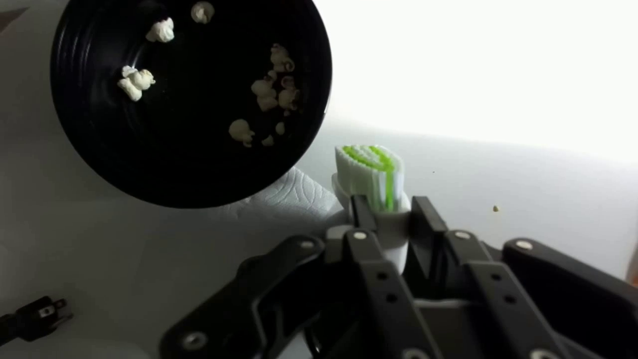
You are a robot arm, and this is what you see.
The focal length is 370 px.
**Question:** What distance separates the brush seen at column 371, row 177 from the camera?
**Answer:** 178 mm

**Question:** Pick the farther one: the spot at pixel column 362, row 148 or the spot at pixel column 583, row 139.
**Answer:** the spot at pixel column 583, row 139

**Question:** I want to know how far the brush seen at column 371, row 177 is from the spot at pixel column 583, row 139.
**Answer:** 227 mm

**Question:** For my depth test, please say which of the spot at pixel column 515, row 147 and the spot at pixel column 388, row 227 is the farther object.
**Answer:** the spot at pixel column 515, row 147

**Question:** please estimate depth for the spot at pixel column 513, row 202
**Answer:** 297 mm

